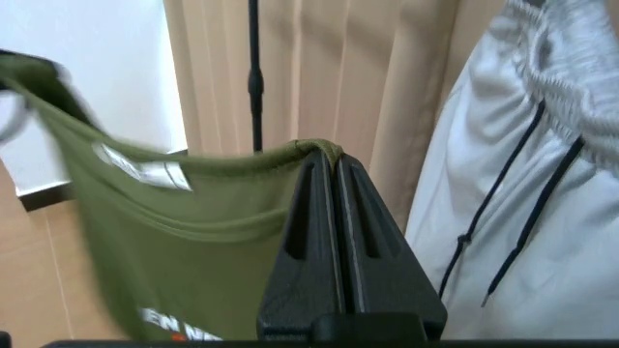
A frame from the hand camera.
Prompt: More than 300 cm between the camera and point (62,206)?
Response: no

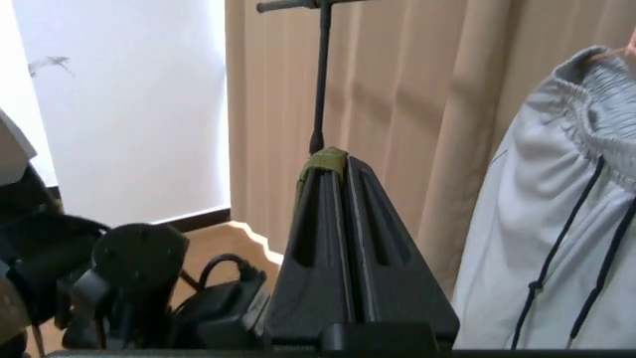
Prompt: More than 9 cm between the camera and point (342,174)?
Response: yes

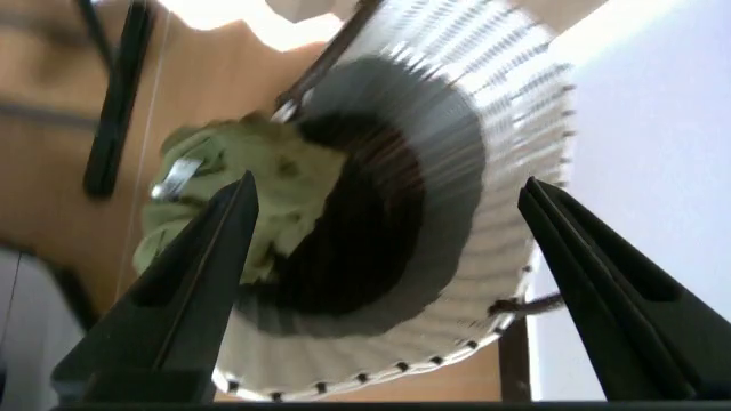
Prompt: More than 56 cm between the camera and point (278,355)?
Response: no

